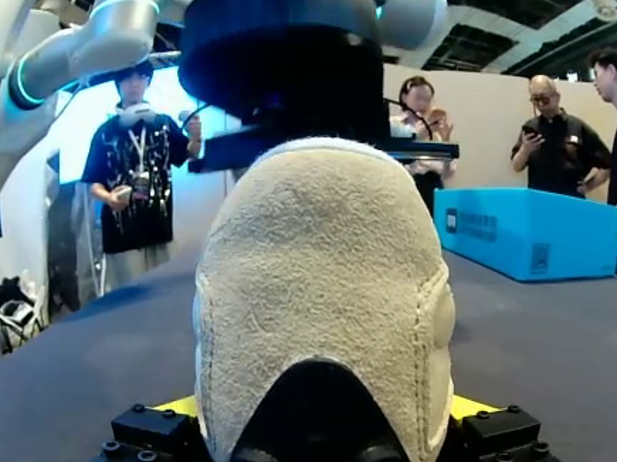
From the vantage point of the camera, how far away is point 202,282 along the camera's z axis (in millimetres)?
73

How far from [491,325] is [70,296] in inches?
115.20

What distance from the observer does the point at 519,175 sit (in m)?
1.682

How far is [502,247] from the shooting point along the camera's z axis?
1.352 ft

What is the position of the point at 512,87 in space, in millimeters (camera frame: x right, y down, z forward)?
(1424, -1133, 1617)

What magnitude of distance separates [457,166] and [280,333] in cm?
209.1

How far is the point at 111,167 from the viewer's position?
98.5 centimetres

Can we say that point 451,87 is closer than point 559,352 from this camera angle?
No

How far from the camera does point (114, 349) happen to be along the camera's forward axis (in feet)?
0.697

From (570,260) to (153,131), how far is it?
1371mm

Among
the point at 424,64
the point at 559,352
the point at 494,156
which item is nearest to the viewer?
the point at 559,352

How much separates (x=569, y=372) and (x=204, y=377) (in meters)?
0.235

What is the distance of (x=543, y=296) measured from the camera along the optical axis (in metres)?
0.291

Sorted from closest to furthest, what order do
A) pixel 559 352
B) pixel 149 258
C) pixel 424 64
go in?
pixel 559 352 < pixel 149 258 < pixel 424 64

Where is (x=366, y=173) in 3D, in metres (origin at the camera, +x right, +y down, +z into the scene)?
(0.013, -0.014, 0.068)

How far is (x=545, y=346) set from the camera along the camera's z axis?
7.03 inches

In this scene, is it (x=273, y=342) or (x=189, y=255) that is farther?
(x=189, y=255)

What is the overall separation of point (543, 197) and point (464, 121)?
69.26 inches

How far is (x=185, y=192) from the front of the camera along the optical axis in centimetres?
198.4

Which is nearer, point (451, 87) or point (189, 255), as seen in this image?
point (189, 255)

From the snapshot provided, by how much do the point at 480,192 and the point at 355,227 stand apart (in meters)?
0.524

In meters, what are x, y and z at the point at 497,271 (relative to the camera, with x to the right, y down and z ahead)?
(0.317, 0.057, 0.428)

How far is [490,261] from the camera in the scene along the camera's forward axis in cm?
44.9
